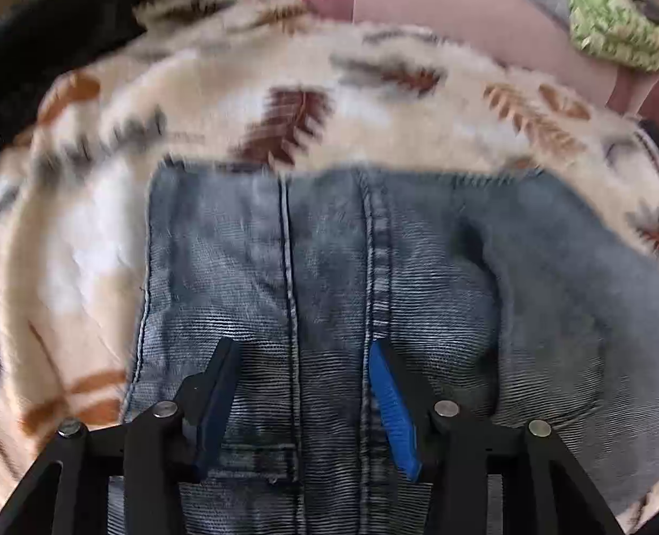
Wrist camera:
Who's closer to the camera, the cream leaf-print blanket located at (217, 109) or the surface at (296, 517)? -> the surface at (296, 517)
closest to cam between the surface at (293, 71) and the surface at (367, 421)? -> the surface at (367, 421)
